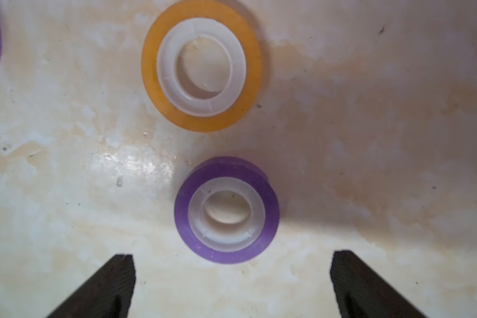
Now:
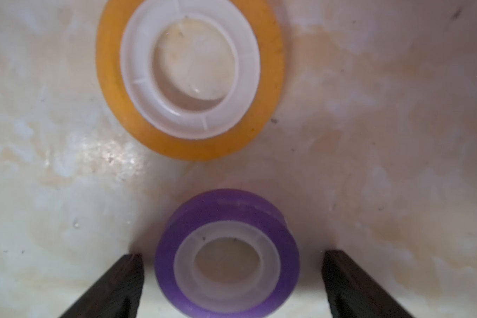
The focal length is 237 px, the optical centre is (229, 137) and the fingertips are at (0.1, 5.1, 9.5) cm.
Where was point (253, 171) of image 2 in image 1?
[245, 143]
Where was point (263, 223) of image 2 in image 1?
[252, 179]
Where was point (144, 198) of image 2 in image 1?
[168, 163]
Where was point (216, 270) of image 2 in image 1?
[219, 219]
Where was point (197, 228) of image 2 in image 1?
[204, 183]
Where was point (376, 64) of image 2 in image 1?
[328, 66]
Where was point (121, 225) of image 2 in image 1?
[150, 184]
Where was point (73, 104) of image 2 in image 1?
[122, 95]
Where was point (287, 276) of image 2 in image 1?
[270, 222]
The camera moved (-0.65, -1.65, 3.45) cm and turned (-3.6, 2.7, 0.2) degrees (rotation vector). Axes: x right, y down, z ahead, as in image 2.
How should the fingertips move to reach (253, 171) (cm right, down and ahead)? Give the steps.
Same point in image 1: (245, 143)
Lens distortion: small
Without the rotation = (245, 143) rotated by (3.6, -2.7, -0.2) degrees = (234, 128)
Shift in y = 128 - 171 = -43 px
Pixels from centre = 128 - 137 = -9 px
Depth = (focal length * move down - pixels from centre * move ahead) / shift = (237 * (-1.65) - (-9) * 3.45) / (-43) = (-391.05 - (-31.05)) / (-43) = -360 / (-43) = 8.4 cm
Right of the camera = (x - centre x) * depth / focal length = (253 - 229) * 8.4 / 237 = 0.9 cm
Down from the camera = (y - centre y) * depth / focal length = (171 - 137) * 8.4 / 237 = 1.2 cm
From the fingertips = (right, down, depth) - fingertips = (0.9, 1.2, 8.4) - (0.1, 5.1, 9.5) = (0.8, -3.9, -1.1) cm
Between the fingers? no
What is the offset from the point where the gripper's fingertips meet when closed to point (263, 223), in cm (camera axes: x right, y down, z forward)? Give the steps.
Same point in image 1: (252, 179)
Lens distortion: small
Without the rotation = (252, 179) rotated by (3.6, -2.7, -0.2) degrees = (241, 164)
Shift in y = 164 - 223 = -59 px
Pixels from centre = 164 - 137 = 27 px
Depth = (focal length * move down - pixels from centre * move ahead) / shift = (237 * (-1.65) - 27 * 3.45) / (-59) = (-391.05 - 93.15) / (-59) = -484.2 / (-59) = 8.2 cm
Right of the camera ~ 1.2 cm
Down from the camera ~ 2.8 cm
From the fingertips = (right, down, depth) - fingertips = (1.2, 2.8, 8.2) - (0.1, 5.1, 9.5) = (1.1, -2.3, -1.3) cm
Between the fingers? no
